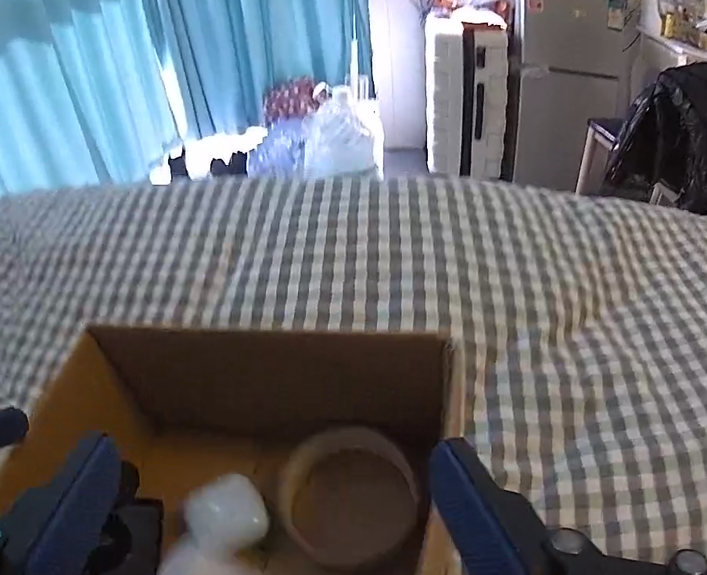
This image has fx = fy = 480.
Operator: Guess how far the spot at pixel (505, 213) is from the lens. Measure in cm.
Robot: 46cm
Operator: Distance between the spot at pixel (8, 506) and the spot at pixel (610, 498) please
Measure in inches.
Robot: 14in
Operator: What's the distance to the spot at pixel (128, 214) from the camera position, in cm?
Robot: 49cm
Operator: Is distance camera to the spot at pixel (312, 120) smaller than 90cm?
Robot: No
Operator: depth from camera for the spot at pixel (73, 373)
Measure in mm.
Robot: 251mm
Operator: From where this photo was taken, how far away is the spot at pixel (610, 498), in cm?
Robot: 24cm
